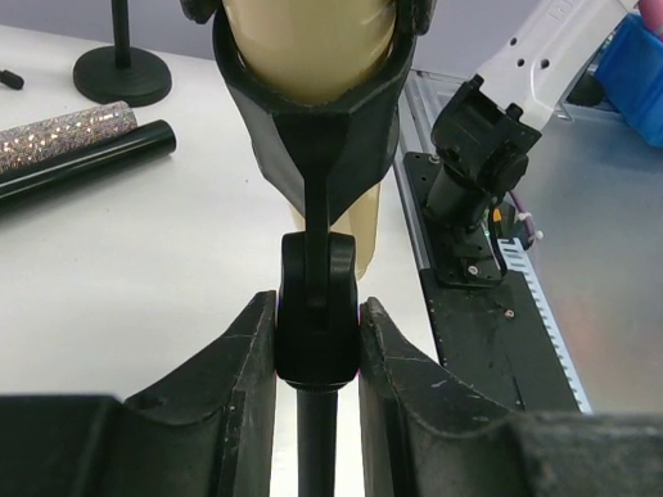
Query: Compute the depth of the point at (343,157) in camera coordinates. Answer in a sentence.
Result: The point at (343,157) appears at a camera distance of 0.10 metres.
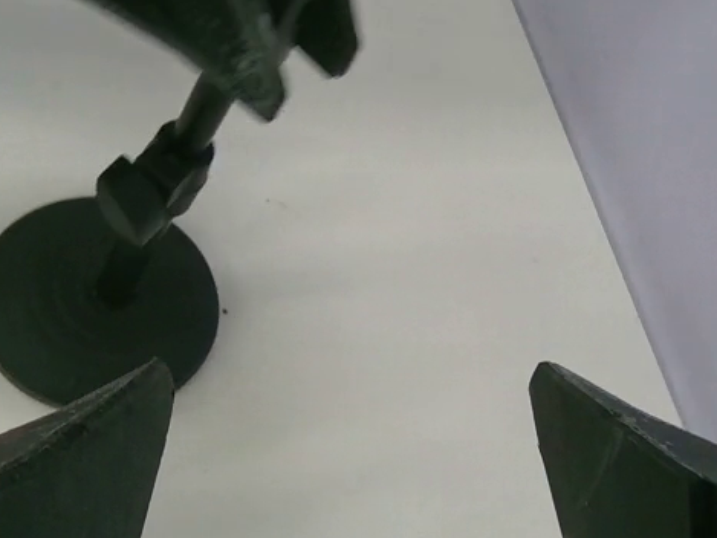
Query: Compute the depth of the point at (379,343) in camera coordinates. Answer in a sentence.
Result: The point at (379,343) appears at a camera distance of 0.38 metres.
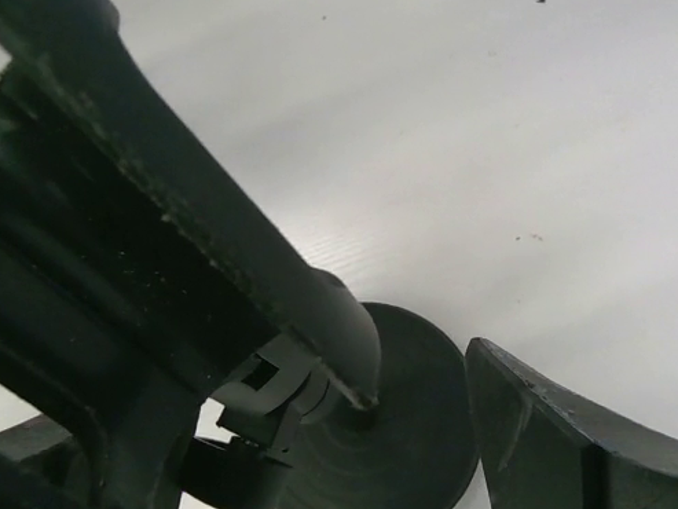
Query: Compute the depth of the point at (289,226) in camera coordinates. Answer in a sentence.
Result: The point at (289,226) appears at a camera distance of 0.31 metres.
